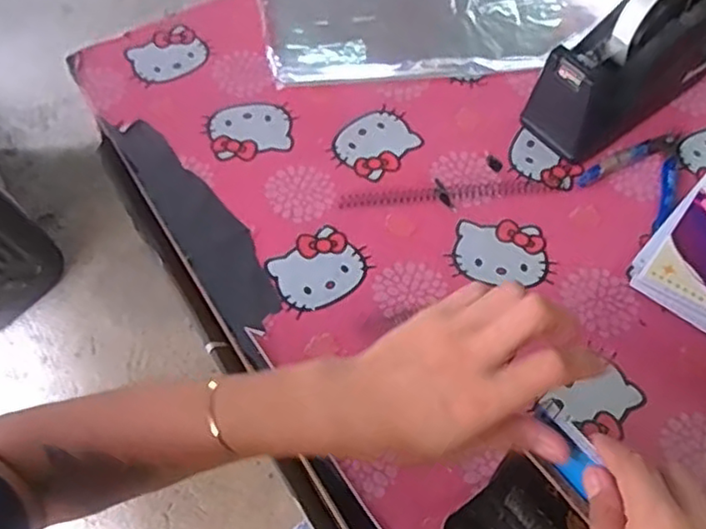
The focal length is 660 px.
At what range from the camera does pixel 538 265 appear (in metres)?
0.584

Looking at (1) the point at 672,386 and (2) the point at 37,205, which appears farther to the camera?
(2) the point at 37,205

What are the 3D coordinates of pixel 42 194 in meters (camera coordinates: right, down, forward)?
(-0.818, -0.174, 1.845)

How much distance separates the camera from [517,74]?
71.2cm

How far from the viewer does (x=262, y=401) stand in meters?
0.360

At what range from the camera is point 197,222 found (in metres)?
0.625

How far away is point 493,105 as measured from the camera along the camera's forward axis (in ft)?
2.260

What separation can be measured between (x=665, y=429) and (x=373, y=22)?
54.9cm

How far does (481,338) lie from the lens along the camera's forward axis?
1.097 ft

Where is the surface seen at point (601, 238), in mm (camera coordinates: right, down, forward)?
(226, -22, 595)

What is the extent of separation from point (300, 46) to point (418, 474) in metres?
0.488

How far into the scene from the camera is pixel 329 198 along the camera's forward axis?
632 mm

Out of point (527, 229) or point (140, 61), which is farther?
point (140, 61)

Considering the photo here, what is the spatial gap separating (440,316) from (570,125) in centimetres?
33.5

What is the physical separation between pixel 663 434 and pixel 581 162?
276 mm

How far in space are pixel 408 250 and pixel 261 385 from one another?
0.261 m

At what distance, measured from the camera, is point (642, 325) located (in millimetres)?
544

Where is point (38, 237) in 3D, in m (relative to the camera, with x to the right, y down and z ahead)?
(-0.709, -0.052, 1.563)

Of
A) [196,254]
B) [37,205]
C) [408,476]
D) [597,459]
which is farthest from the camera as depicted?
[37,205]

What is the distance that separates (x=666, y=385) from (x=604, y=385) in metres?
0.053

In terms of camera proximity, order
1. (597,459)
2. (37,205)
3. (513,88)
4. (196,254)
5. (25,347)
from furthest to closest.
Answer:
(37,205), (25,347), (513,88), (196,254), (597,459)

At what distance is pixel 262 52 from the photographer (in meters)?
0.747
